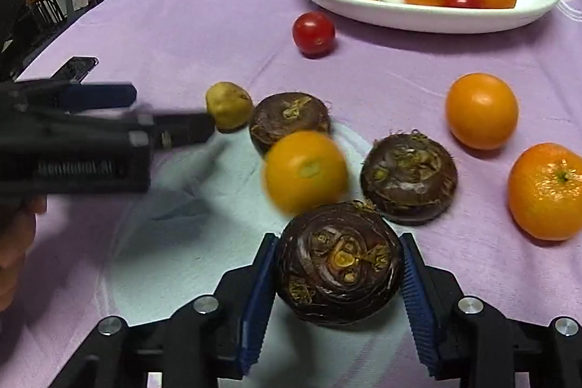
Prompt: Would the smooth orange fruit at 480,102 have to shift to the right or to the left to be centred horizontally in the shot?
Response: Left

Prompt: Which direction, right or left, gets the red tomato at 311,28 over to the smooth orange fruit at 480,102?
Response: Right

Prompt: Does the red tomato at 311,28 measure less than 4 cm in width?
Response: Yes

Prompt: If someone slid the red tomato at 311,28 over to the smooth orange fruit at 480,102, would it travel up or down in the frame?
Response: Down

